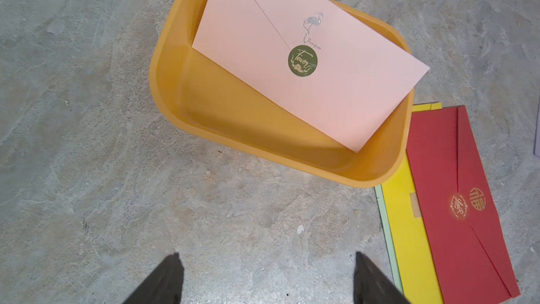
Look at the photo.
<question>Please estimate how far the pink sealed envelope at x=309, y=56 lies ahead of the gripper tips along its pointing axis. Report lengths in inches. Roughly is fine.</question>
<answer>8 inches or so.</answer>
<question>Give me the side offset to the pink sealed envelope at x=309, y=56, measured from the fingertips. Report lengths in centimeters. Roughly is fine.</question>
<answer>For the pink sealed envelope at x=309, y=56: 4 centimeters to the right.</answer>
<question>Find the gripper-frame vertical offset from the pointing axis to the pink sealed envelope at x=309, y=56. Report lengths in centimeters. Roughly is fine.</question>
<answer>In the tool frame, the vertical correction needed to align with the pink sealed envelope at x=309, y=56 is 2 centimeters up.</answer>
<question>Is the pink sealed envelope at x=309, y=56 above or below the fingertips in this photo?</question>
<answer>In the photo, the pink sealed envelope at x=309, y=56 is above the fingertips.</answer>
